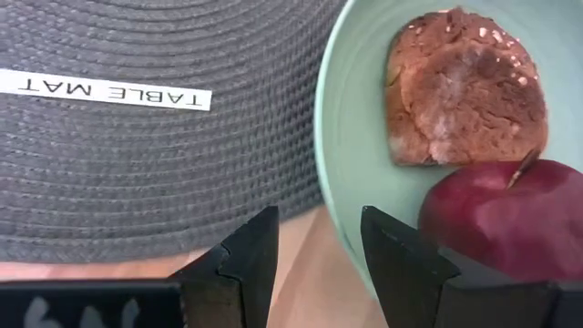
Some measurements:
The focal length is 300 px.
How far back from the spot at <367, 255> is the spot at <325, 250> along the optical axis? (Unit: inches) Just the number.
1.8

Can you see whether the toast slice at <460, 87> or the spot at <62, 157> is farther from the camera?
toast slice at <460, 87>

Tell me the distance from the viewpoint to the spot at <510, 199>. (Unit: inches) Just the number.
4.6

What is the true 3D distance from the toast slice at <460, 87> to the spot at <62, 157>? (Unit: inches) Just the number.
6.6

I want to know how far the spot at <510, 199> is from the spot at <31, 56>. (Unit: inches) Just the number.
7.6

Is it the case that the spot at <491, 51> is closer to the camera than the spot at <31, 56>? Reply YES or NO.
NO

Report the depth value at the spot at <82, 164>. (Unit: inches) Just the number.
4.4

